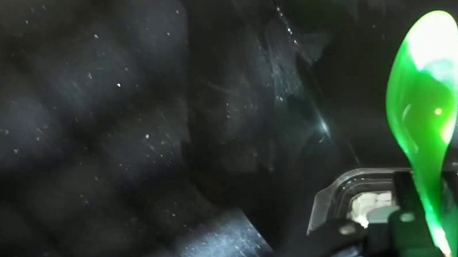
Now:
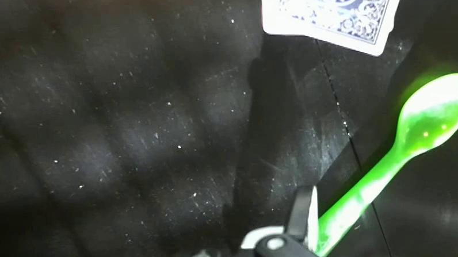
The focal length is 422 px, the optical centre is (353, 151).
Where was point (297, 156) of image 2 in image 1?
[247, 74]
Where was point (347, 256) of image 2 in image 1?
[317, 172]
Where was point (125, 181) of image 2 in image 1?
[66, 135]
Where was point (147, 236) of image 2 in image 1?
[105, 193]
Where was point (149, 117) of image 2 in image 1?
[77, 56]
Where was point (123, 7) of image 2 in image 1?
out of view
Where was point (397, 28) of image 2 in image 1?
out of view
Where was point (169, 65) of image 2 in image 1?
out of view
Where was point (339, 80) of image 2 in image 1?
out of view
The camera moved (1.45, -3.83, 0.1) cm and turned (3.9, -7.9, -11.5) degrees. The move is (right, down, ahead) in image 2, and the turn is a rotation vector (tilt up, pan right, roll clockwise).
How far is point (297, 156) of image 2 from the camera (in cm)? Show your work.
In image 1: (247, 74)
Lens distortion: small
Without the rotation = (247, 74) rotated by (-3.9, 7.9, 11.5) degrees = (322, 91)
Shift in y = 91 - 156 = -65 px
Pixels from centre = 91 - 151 = -60 px
Depth = (focal length · move down - pixels from centre · move ahead) / shift = (422 · (-3.83) - (-60) · 0.1) / (-65) = (-1616.26 - (-6)) / (-65) = -1610.26 / (-65) = 24.8 cm
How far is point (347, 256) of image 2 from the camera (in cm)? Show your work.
In image 1: (317, 172)
Lens distortion: small
Without the rotation = (317, 172) rotated by (-3.9, 7.9, 11.5) degrees = (369, 199)
Shift in y = 199 - 256 = -57 px
Pixels from centre = 199 - 151 = 48 px
Depth = (focal length · move down - pixels from centre · move ahead) / shift = (422 · (-3.83) - 48 · 0.1) / (-57) = (-1616.26 - 4.8) / (-57) = -1621.06 / (-57) = 28.4 cm
